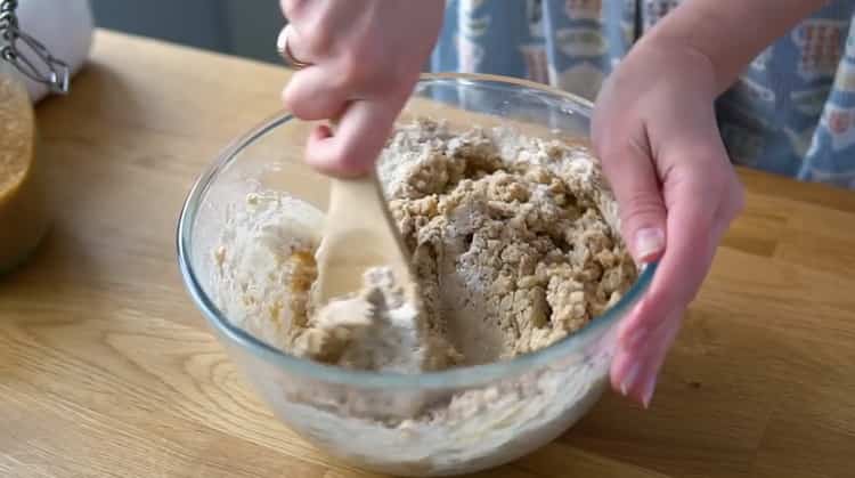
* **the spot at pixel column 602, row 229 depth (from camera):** 79.8cm
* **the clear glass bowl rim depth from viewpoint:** 67.1cm
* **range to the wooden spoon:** 77.1cm
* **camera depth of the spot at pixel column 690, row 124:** 77.1cm
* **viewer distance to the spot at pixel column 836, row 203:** 92.6cm
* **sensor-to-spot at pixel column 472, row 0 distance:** 105.7cm
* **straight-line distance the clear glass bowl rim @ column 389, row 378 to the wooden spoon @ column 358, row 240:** 12.1cm
